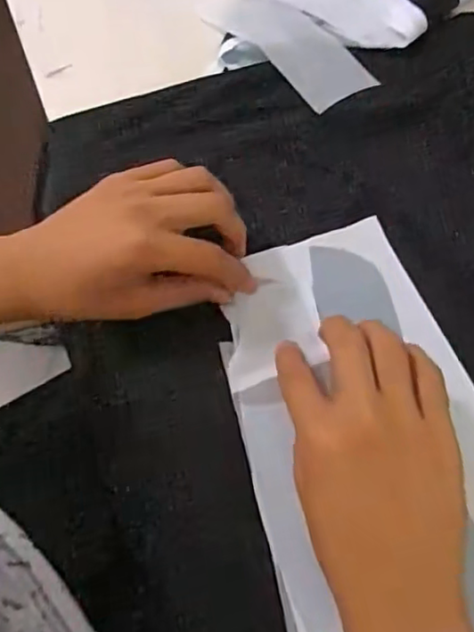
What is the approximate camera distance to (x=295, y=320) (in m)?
0.38

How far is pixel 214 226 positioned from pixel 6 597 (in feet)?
0.79

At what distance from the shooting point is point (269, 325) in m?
0.38

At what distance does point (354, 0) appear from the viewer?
1.531 ft

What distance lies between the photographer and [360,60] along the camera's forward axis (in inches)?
17.65

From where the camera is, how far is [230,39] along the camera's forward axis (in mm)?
450

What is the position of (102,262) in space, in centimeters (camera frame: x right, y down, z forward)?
(-7.2, -3.1, 32.9)

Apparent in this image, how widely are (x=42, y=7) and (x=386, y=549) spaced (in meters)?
0.49

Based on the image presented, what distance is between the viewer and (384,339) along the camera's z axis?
32.0 cm

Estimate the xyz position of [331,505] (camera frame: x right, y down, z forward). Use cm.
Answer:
(4.6, 8.7, 31.7)

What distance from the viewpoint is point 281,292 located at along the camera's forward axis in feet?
1.26

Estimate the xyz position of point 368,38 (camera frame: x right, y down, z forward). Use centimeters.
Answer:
(10.7, -22.3, 45.3)

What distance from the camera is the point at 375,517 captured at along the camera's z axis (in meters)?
0.31

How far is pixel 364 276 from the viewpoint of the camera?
1.296 feet
